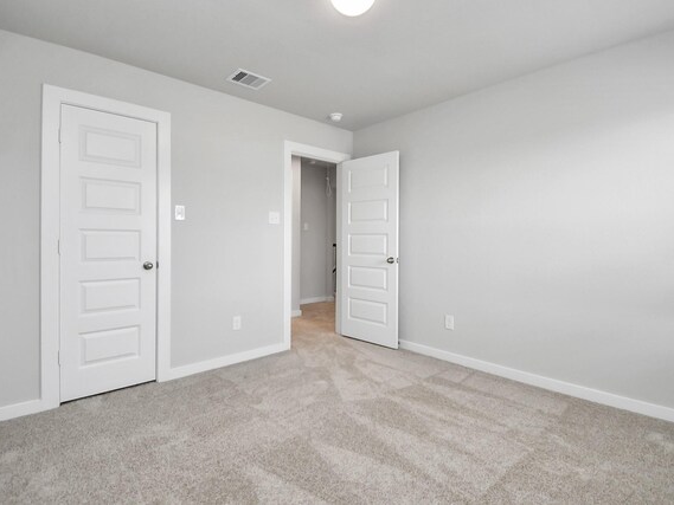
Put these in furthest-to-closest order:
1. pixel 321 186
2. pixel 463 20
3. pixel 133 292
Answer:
1. pixel 321 186
2. pixel 133 292
3. pixel 463 20

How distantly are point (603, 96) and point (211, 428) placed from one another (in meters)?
3.54

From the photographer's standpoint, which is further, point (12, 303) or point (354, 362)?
point (354, 362)

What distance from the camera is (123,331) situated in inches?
108

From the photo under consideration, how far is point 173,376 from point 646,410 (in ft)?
11.6

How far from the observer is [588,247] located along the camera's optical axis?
2641 mm

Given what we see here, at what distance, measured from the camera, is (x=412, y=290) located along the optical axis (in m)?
3.80

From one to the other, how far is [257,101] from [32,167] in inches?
75.0

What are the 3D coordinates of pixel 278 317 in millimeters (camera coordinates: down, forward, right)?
(691, 3703, -618)

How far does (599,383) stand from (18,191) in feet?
14.1

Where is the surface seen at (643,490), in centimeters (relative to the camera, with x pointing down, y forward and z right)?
(114, 168, 146)

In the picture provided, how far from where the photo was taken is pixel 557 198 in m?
2.78

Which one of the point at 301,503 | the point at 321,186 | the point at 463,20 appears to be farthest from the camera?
the point at 321,186

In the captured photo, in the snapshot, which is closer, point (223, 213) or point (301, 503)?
point (301, 503)

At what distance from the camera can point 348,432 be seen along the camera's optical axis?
84.2 inches

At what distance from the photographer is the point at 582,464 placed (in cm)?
187

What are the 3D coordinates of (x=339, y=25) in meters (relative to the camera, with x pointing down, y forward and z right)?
(-1.46, 2.25, 0.01)

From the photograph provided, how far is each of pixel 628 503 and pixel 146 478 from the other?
226 cm

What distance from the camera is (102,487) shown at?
164 cm

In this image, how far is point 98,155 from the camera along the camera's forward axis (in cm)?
261

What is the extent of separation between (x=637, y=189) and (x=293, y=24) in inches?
102

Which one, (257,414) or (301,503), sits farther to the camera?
(257,414)

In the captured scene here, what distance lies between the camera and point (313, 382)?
2.91 meters
